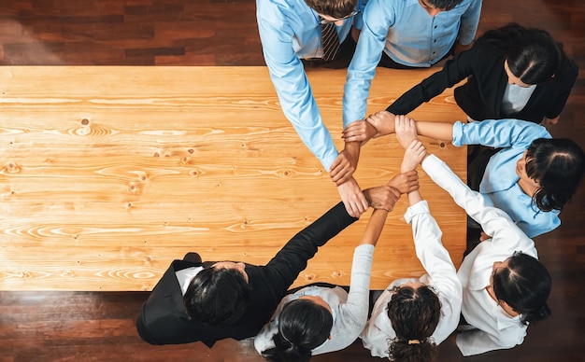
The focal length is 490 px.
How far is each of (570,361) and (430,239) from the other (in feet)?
5.26

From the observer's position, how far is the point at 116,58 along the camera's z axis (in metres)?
2.85

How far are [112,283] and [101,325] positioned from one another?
0.75m

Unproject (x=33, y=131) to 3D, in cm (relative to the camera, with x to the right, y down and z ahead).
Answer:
(-114, -22, 216)

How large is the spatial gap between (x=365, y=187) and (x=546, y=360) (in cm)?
155

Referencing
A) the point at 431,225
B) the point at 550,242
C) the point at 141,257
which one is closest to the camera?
the point at 431,225

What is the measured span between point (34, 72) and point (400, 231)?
5.75 ft

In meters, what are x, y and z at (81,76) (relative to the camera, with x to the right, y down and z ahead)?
(-0.93, -0.46, 2.18)

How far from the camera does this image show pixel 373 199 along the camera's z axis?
6.32 ft

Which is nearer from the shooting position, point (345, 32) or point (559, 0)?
point (345, 32)

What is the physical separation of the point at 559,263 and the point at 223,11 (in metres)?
2.39

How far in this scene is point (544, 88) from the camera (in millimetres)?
1754

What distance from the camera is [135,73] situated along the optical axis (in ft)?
7.14

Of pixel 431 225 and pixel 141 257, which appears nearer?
pixel 431 225

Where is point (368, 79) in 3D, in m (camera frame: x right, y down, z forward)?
(0.29, -0.39, 1.90)

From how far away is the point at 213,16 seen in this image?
9.34 feet

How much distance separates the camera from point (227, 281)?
1572 millimetres

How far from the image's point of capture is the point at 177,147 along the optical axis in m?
2.15

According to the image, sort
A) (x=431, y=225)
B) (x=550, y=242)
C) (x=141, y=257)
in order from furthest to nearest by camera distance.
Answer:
(x=550, y=242) > (x=141, y=257) > (x=431, y=225)

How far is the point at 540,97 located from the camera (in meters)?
1.78

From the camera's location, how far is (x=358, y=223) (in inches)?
82.6

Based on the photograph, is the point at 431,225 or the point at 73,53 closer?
the point at 431,225

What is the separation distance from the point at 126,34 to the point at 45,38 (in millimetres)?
471
